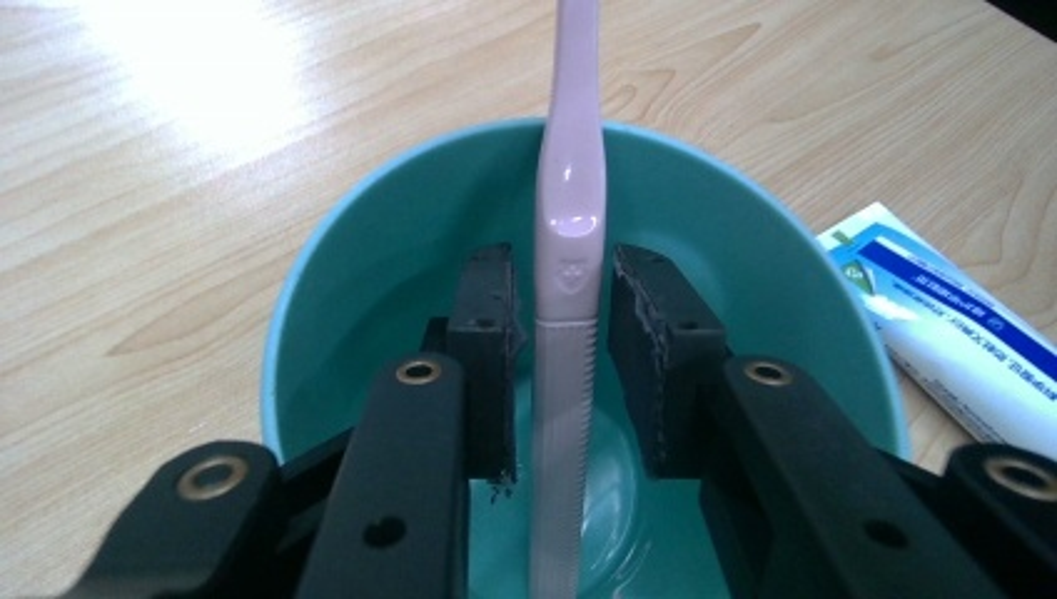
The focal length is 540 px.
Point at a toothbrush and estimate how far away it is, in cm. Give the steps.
Position in the image: (567, 250)
Edge pixels: (536, 299), (598, 299)
Size in pixels = 598 − 536 = 62 px
Real size ≈ 1.0 cm
Depth = focal length × real size / size in pixels = 540 × 1.0 / 62 = 8.7 cm
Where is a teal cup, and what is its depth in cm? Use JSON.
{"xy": [375, 250], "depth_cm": 9.9}
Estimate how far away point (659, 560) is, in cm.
13.6
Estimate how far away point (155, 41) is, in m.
0.230
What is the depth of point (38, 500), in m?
0.144
